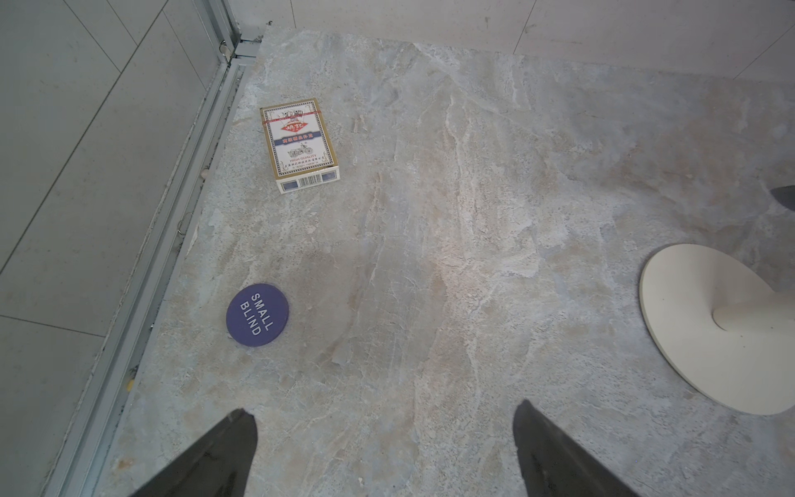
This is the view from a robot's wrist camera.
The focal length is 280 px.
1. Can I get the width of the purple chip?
47 millimeters
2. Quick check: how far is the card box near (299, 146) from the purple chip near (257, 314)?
150 millimeters
